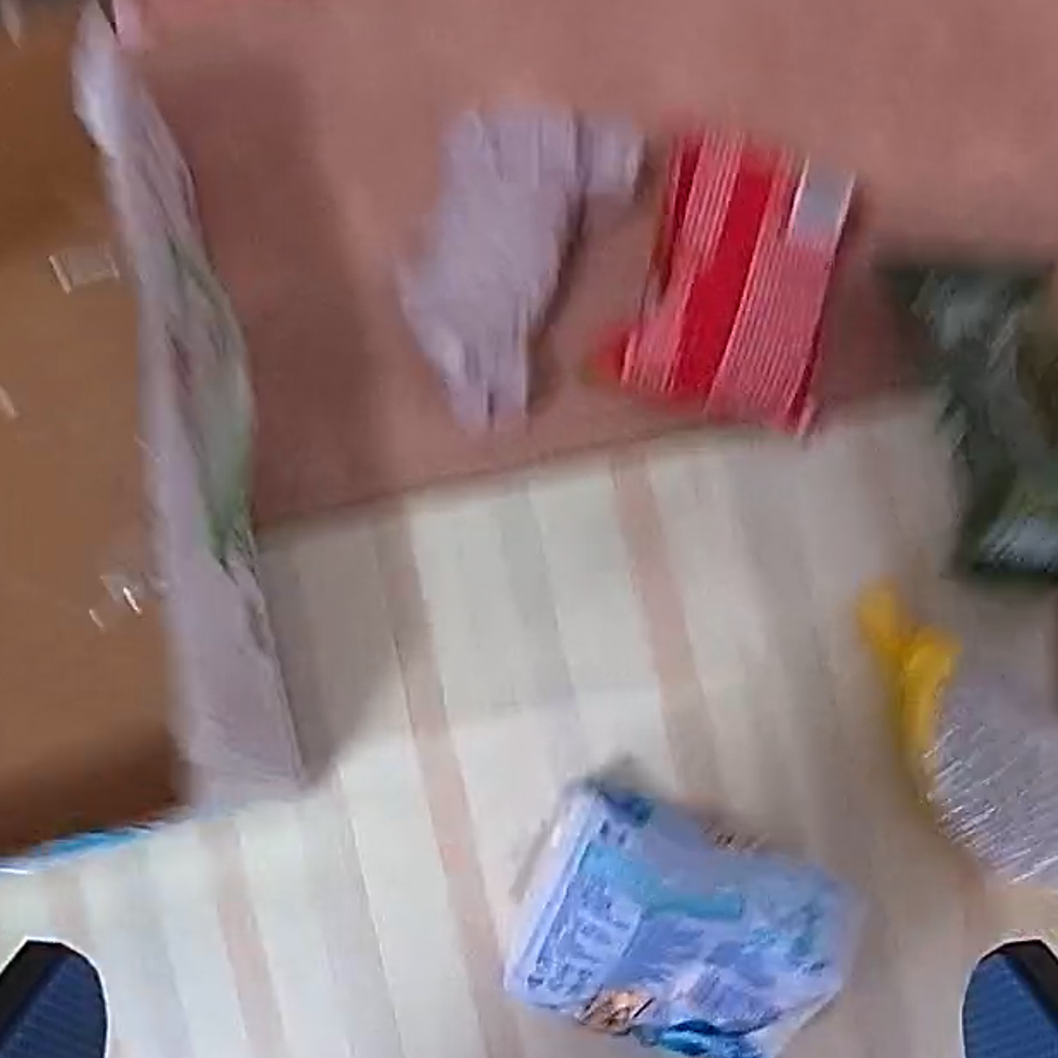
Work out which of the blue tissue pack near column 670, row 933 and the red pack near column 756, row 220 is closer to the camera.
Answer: the blue tissue pack
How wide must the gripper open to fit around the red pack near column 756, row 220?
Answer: 2.1 in
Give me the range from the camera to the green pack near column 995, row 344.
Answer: 11.4 in
